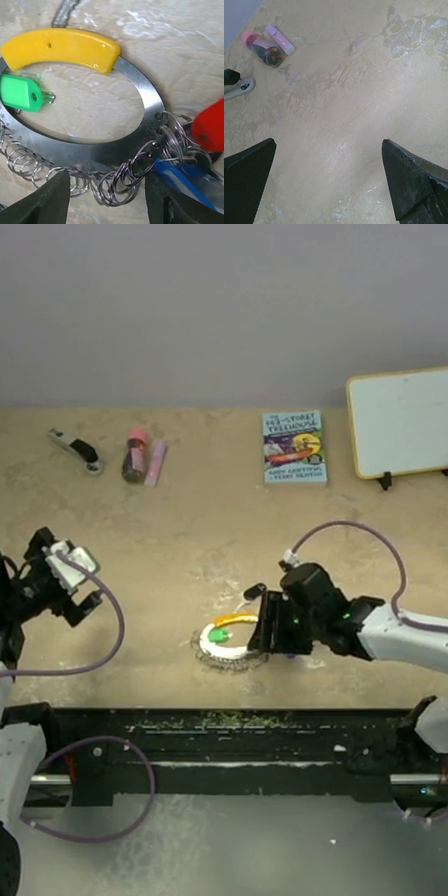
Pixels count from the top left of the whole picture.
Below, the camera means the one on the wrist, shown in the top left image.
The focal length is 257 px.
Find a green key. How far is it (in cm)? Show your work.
Location: (20, 93)
Edges: (23, 110), (28, 78)
Apparent span = √((28 - 23)² + (110 - 78)²) = 32 px
Physical span ≈ 2.2 cm
Depth = focal length · physical span / apparent span = 257 · 2.2 / 32 = 17.7 cm
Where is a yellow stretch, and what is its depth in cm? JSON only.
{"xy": [61, 47], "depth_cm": 13.6}
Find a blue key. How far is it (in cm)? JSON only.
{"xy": [182, 177], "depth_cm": 13.7}
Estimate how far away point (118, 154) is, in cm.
15.4
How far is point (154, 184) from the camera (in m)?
0.12
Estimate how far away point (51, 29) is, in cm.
13.5
